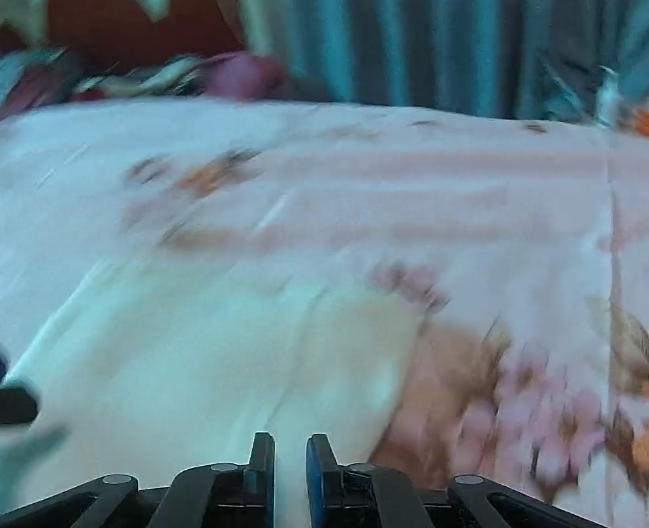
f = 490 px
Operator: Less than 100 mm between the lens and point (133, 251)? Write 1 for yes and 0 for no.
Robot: 0
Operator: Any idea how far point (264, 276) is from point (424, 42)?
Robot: 1352 mm
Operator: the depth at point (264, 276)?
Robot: 297 mm
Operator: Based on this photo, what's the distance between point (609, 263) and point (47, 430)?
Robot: 340 mm
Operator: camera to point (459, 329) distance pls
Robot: 253 mm
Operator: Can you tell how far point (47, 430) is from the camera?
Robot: 191 mm
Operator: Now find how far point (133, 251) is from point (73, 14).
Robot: 1872 mm
